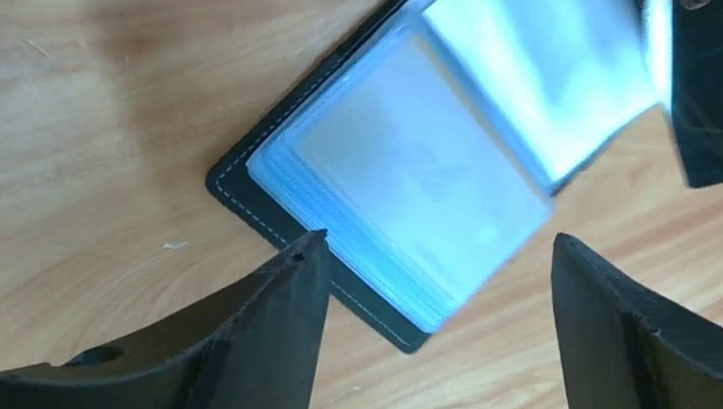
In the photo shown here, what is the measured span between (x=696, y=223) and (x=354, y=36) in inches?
7.69

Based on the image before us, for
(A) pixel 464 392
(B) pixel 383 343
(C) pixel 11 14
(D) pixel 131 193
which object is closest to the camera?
(C) pixel 11 14

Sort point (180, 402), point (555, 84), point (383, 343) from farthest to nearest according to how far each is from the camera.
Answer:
point (383, 343)
point (555, 84)
point (180, 402)

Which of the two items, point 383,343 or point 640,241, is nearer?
point 383,343

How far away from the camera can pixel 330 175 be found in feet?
0.629

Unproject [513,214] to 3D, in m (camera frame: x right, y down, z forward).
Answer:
(0.057, 0.004, 0.216)

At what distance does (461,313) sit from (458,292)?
2.1cm

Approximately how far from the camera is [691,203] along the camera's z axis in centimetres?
26.2

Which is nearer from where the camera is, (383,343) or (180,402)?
(180,402)

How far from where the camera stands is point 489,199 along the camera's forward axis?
211 millimetres

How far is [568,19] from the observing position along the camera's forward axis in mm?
197

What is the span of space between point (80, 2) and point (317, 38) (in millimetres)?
64

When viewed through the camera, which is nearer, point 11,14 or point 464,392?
point 11,14

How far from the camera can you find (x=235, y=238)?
0.198 meters

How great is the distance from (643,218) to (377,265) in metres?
0.133

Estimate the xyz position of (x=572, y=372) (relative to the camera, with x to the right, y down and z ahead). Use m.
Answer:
(0.045, 0.036, 0.122)

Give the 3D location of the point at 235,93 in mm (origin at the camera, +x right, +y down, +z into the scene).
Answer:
(-37, -34, 184)

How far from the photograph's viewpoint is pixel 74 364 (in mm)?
76

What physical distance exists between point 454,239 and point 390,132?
48 mm

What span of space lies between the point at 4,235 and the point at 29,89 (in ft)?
0.138

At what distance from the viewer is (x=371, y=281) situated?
0.209m

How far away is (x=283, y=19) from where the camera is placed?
7.13 inches

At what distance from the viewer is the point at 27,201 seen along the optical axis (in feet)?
0.580
